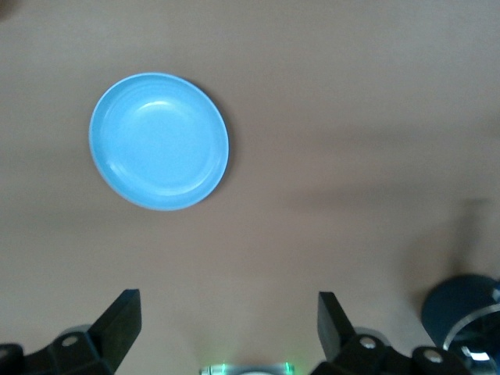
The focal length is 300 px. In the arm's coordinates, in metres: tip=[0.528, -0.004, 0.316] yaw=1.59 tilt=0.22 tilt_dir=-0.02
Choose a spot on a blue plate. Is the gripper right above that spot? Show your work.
Blue plate: pixel (159, 141)
Going straight down, the gripper lands at: (243, 159)
Gap right in the image ~ -0.124 m
Gap up in the image ~ 0.031 m
Image right, in the arm's axes = (cos(yaw), sin(yaw)) = (cos(1.59), sin(1.59)) = (-0.019, 1.000)
Image up, in the arm's axes = (-sin(yaw), cos(yaw)) = (-1.000, -0.019)
Move = gap right * image right + gap up * image up = -0.124 * (-0.019, 1.000) + 0.031 * (-1.000, -0.019) = (-0.029, -0.125) m
New position = tip + move = (0.528, -0.004) + (-0.029, -0.125) = (0.499, -0.129) m
Distance to move = sqrt((-0.029)**2 + (-0.125)**2) = 0.128 m
Lined up (within 0.02 m)? 0.128 >= 0.02, so no
